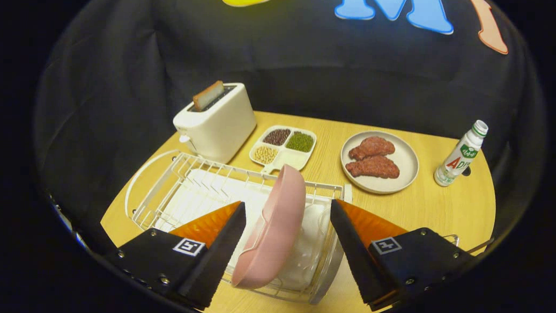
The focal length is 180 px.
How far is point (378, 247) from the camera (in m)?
0.062
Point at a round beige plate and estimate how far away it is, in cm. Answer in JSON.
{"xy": [406, 165], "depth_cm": 38.0}
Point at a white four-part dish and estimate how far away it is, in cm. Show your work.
Position in the image: (283, 148)
Edges: (251, 149), (313, 149)
Size in pixels = 313 - 251 = 62 px
True size ≈ 17.4 cm
Distance from the camera = focal length × true size / size in pixels = 180 × 17.4 / 62 = 50.5 cm
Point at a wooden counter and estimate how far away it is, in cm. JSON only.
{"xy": [425, 205], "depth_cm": 28.1}
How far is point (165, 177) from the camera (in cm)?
32.6
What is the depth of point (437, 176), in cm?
32.0
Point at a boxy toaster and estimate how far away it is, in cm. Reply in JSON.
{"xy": [218, 122], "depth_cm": 39.9}
